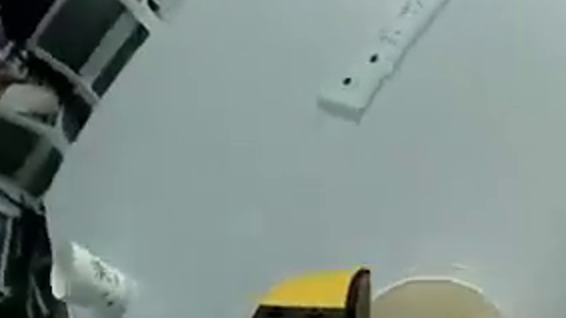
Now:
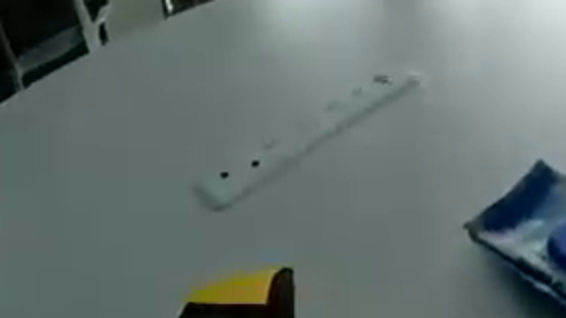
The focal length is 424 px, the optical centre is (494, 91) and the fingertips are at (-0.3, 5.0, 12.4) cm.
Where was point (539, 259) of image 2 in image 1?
out of view
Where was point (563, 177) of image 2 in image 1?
out of view
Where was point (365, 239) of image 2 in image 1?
[508, 97]
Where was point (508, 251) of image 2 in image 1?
out of view
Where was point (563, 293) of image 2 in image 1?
out of view
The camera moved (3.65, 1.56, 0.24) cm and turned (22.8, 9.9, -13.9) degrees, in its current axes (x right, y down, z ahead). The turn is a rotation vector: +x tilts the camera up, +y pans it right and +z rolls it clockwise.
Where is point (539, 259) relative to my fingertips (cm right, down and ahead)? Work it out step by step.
Match in image 1: out of view, so can't triangulate
Depth by eye ≈ 27.0 cm
Right of the camera ≈ 3.0 cm
Down from the camera ≈ 11.4 cm
Offset = (right, down, depth) − fingertips = (3.0, 11.4, 27.0) − (-0.3, 5.0, 12.4) = (3.3, 6.4, 14.6) cm
Between the fingers? no
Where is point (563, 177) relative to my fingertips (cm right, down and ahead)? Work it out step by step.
Match in image 1: out of view, so can't triangulate
Depth by eye ≈ 35.4 cm
Right of the camera ≈ 5.9 cm
Down from the camera ≈ 7.3 cm
Offset = (right, down, depth) − fingertips = (5.9, 7.3, 35.4) − (-0.3, 5.0, 12.4) = (6.2, 2.3, 23.0) cm
Between the fingers? no
